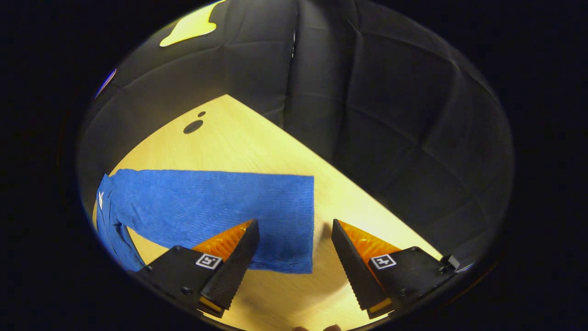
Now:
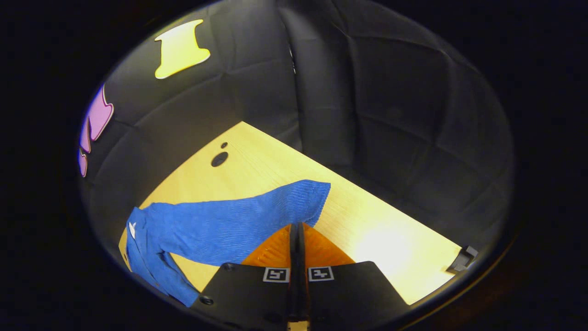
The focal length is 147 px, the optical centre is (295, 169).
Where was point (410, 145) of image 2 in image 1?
[396, 144]
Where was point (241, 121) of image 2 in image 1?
[226, 94]
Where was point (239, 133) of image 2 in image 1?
[220, 105]
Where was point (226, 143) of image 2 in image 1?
[204, 112]
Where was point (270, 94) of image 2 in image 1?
[262, 72]
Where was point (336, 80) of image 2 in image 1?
[333, 69]
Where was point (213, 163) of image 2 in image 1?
[185, 130]
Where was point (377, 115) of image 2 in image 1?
[366, 108]
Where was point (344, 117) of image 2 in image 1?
[332, 106]
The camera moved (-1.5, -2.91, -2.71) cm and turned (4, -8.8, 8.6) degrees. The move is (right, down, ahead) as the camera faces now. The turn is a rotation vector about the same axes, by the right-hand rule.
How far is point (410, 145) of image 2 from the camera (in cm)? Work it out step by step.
In image 1: (396, 144)
Lens distortion: too large to triangulate
Estimated depth ≈ 38.2 cm
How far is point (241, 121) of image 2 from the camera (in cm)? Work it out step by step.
In image 1: (226, 94)
Lens distortion: too large to triangulate
Estimated depth ≈ 49.4 cm
